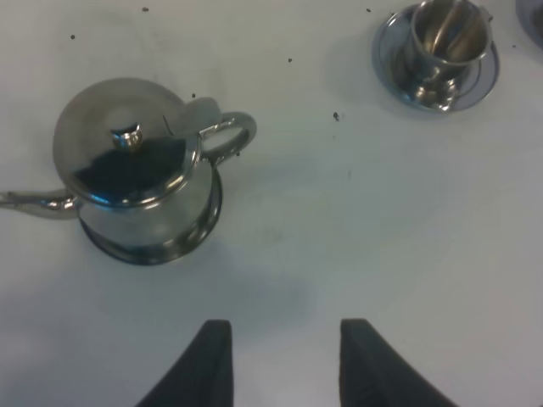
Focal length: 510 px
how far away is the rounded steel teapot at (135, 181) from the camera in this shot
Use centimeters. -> Approx. 26.0 centimeters.
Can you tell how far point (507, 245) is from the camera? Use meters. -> Approx. 0.361 meters.
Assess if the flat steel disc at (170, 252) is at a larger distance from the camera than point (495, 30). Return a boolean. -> False
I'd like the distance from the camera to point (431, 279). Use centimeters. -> Approx. 35.0 centimeters.
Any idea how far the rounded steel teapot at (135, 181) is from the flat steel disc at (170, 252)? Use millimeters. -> Approx. 87 millimeters.
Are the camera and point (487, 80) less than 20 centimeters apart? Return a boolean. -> False
